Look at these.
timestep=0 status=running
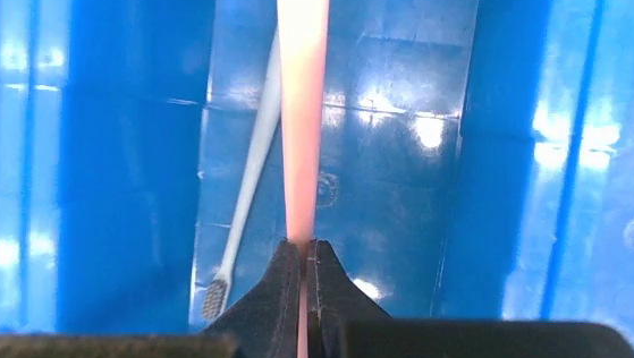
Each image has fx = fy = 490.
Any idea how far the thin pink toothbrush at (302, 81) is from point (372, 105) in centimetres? 11 centimeters
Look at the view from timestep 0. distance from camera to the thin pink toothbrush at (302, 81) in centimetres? 13 centimeters
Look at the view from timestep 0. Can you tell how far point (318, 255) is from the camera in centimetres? 13 centimeters
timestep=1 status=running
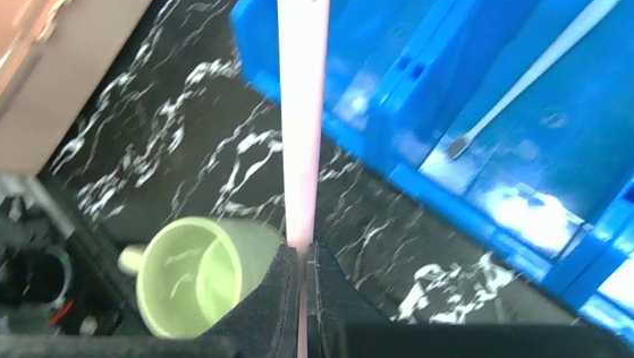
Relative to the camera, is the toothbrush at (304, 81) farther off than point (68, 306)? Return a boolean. False
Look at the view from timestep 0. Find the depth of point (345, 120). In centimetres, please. 24 centimeters
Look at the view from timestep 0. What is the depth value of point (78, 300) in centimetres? 16 centimeters
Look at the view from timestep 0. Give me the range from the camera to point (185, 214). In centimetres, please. 24 centimeters
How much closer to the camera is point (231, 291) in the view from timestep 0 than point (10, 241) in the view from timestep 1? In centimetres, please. 6 centimeters
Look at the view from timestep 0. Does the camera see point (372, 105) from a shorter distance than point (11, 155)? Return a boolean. False
